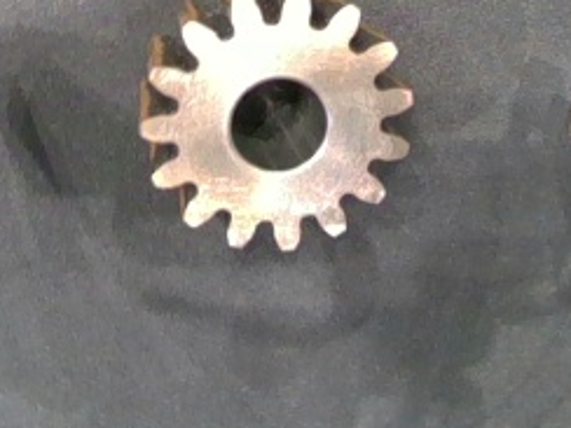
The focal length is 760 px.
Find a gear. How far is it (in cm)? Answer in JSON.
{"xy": [298, 120], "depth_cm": 12.4}
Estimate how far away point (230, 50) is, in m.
0.111
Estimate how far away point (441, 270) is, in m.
0.156
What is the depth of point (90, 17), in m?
0.133
